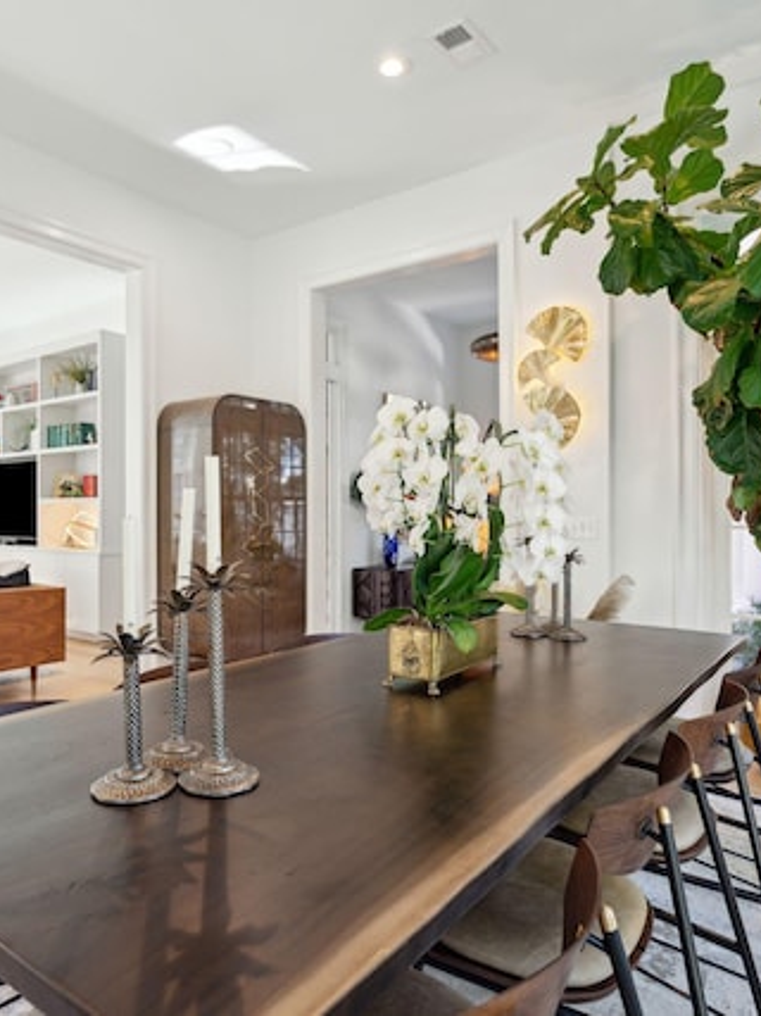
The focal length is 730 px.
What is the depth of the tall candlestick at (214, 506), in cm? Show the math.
Opposite edges: (213, 454), (213, 571)
Actual span ~ 15.9 cm
Span in pixels = 571 - 454 = 117 px
Distance = focal length * actual span / span in pixels = 730 * 15.9 / 117 = 99.2 cm
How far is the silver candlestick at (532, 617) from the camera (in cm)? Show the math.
Opposite edges: (553, 584), (527, 639)
Actual span ~ 19.1 cm
Span in pixels = sqrt((553 - 527)**2 + (639 - 584)**2) = 61 px
Distance = focal length * actual span / span in pixels = 730 * 19.1 / 61 = 228.6 cm
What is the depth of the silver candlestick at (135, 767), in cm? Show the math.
Opposite edges: (138, 626), (130, 807)
Actual span ~ 24.7 cm
Span in pixels = sqrt((138 - 130)**2 + (807 - 626)**2) = 181 px
Distance = focal length * actual span / span in pixels = 730 * 24.7 / 181 = 99.6 cm
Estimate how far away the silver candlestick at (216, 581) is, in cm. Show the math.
Opposite edges: (219, 565), (218, 799)
Actual span ~ 33.0 cm
Span in pixels = sqrt((219 - 218)**2 + (799 - 565)**2) = 234 px
Distance = focal length * actual span / span in pixels = 730 * 33.0 / 234 = 102.9 cm
